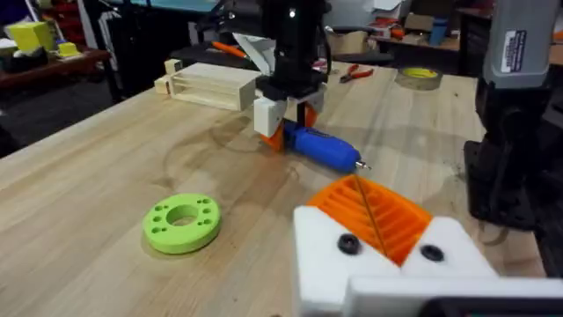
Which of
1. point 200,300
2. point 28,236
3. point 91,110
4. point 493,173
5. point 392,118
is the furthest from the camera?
point 91,110

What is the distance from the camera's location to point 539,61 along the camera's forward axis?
33.6 cm

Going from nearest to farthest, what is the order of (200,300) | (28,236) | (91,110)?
(200,300)
(28,236)
(91,110)

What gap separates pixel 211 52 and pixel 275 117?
453 millimetres

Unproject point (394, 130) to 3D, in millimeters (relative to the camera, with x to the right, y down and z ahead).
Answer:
(216, -58, 599)

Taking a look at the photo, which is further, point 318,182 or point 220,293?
point 318,182

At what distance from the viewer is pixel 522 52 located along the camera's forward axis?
33.8 centimetres

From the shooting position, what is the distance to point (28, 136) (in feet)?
7.634

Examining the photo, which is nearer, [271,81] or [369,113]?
[271,81]

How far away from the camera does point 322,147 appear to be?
1.577 feet

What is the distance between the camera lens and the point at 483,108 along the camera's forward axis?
1.273 ft

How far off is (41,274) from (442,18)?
233.2 cm

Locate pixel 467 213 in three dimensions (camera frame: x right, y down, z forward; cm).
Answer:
(24.3, 6.7, 41.3)

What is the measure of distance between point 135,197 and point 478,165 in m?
0.485

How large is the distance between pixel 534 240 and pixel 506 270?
0.233 ft

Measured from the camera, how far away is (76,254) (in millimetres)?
360

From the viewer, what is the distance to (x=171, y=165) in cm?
50.6

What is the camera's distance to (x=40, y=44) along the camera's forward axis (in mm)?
1349

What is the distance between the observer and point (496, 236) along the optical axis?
0.380m

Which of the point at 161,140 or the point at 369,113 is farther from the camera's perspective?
the point at 369,113

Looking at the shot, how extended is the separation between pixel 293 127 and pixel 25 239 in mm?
385

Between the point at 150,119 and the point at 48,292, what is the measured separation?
0.391m

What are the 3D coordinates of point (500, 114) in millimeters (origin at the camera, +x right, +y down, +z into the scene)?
(257, -56, 372)
